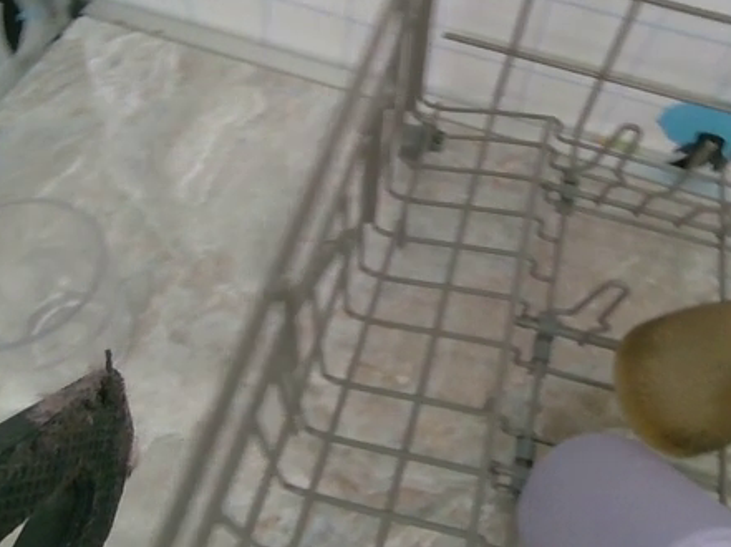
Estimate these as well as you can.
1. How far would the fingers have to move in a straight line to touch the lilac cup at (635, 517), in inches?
7.1 inches
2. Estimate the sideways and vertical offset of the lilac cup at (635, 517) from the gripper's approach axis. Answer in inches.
right 2.8 inches; down 5.7 inches
